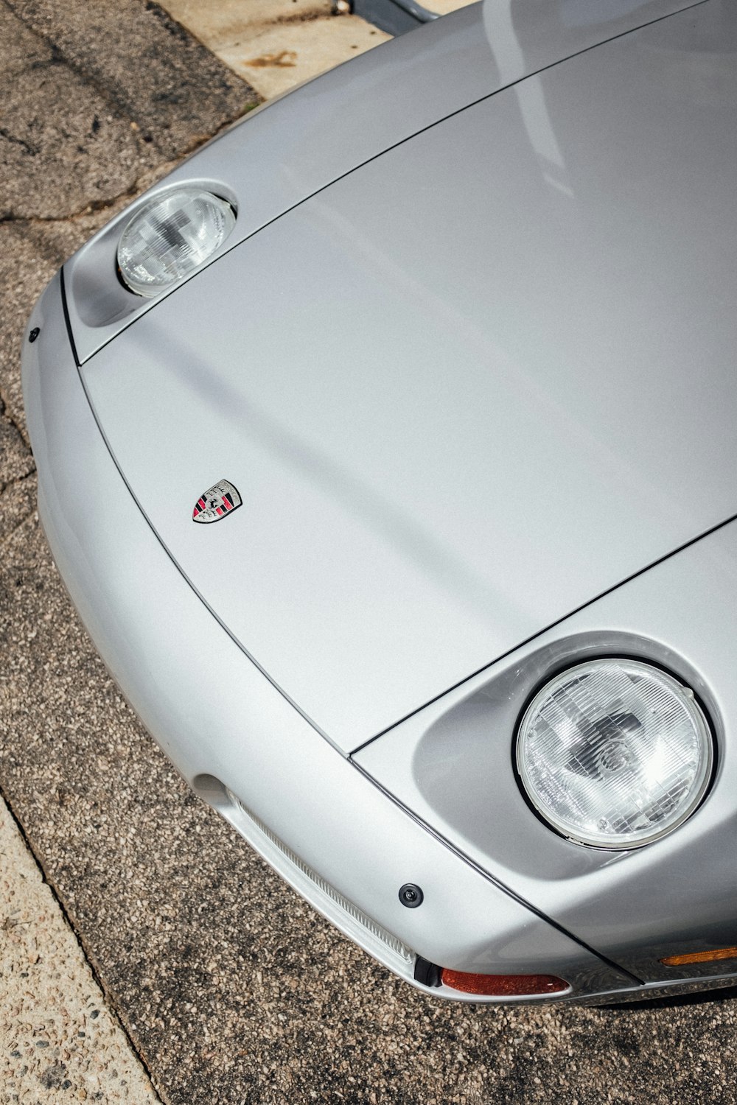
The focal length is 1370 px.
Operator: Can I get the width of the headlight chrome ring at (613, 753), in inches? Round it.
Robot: Roughly 7 inches.
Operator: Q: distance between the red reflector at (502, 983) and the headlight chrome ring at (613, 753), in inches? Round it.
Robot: Roughly 11 inches.
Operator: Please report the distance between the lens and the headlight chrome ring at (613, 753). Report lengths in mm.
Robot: Roughly 1374 millimetres.
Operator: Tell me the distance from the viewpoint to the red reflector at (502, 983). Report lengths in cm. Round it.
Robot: Roughly 141 centimetres.
